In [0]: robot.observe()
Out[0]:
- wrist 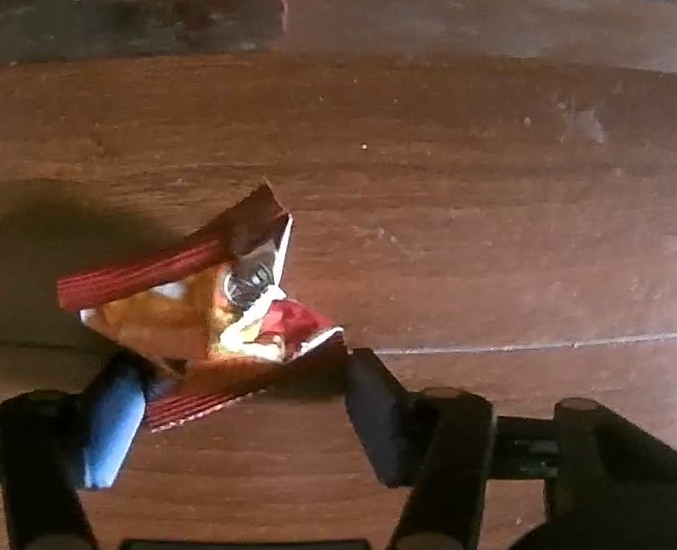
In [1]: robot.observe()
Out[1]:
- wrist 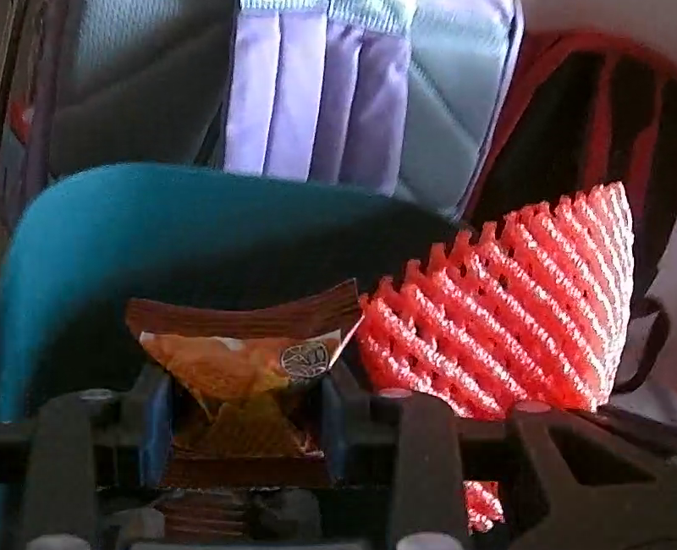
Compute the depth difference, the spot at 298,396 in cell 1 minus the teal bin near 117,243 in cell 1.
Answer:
-0.168 metres.
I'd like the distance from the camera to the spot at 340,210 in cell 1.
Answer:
0.323 metres.
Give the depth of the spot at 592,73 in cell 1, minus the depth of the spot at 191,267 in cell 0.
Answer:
0.395 metres.
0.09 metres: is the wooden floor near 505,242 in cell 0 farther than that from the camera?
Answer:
Yep.
